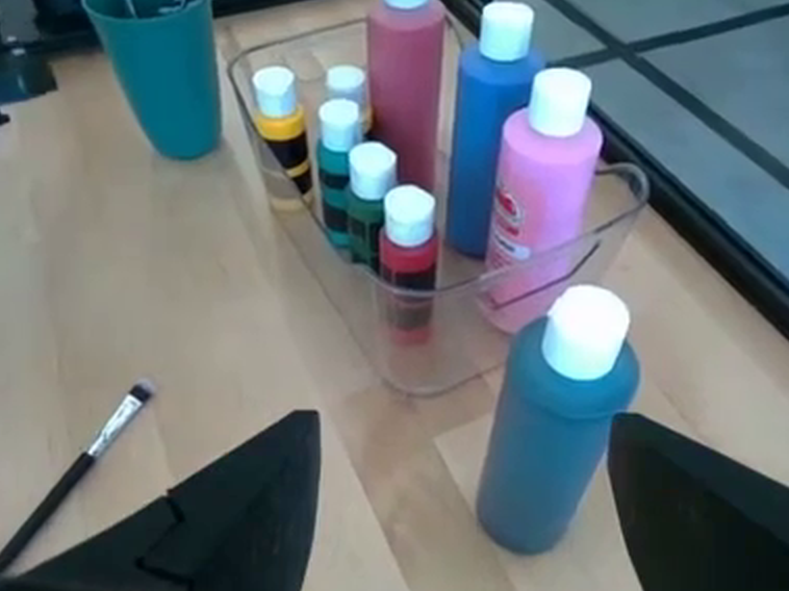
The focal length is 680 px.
The tall pink bottle at <404, 21>, relative to the gripper: left side or right side?
=> Left.
Which way is the green bottle at <373, 161> from the hand, and how far along each of the hand's axes?
=> 31 mm to the left, 9 mm up, 295 mm forward.
Robot self-check: advance 100 mm in gripper direction; still short of the tall pink bottle at <404, 21>?
=> Yes.
Checking alignment with the small red paint bottle at <409, 240>: does the arm go left or right?
=> Left.
In the picture from the camera on the wrist, what's the up/down difference between the tall pink bottle at <404, 21> and the gripper's direction line?
=> 85 mm up.
What's the along-axis gap between the gripper tips and the small red paint bottle at <409, 240>?
=> 264 mm.
